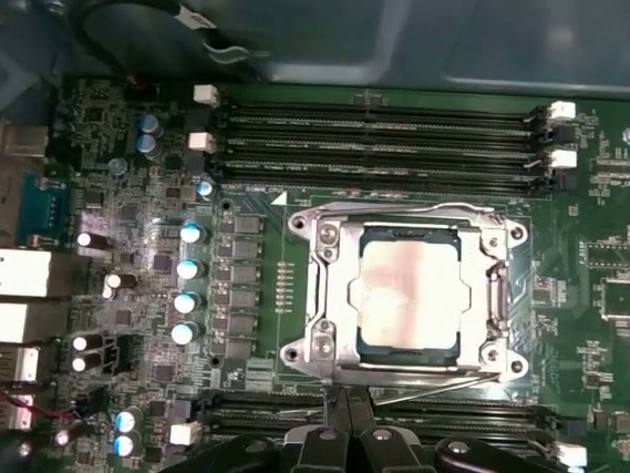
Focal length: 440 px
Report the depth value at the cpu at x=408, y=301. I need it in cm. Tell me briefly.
In camera coordinates, the cpu at x=408, y=301 has a depth of 17.8 cm.

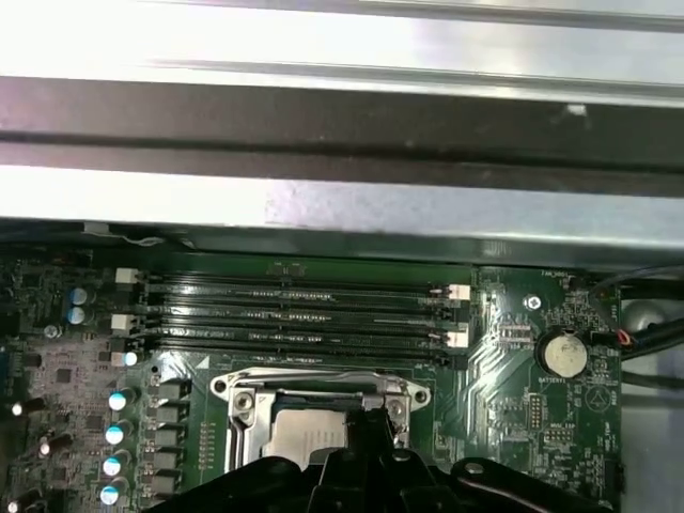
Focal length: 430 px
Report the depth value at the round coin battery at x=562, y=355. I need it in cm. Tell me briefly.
In camera coordinates, the round coin battery at x=562, y=355 has a depth of 19.5 cm.

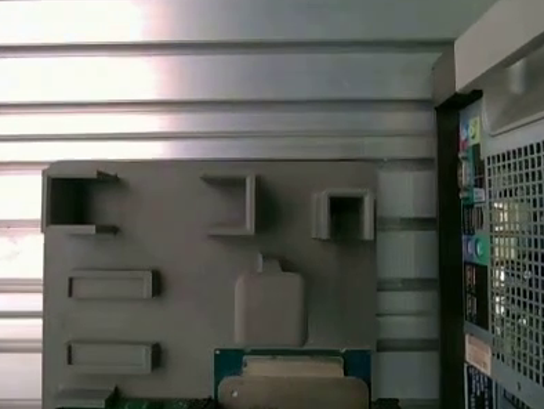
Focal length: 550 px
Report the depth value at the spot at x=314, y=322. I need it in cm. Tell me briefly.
In camera coordinates, the spot at x=314, y=322 has a depth of 35.7 cm.

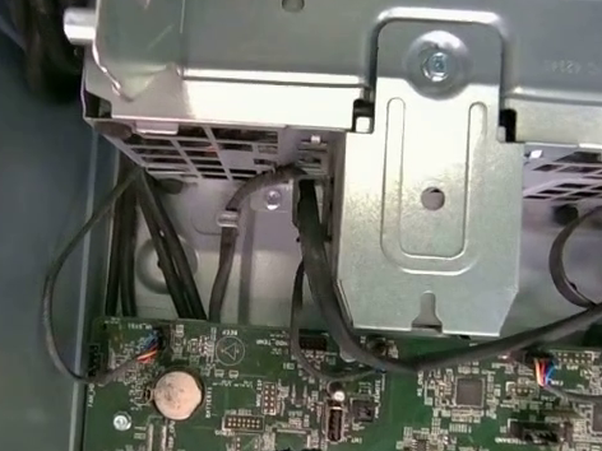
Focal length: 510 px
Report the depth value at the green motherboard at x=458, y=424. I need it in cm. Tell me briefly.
In camera coordinates, the green motherboard at x=458, y=424 has a depth of 21.3 cm.

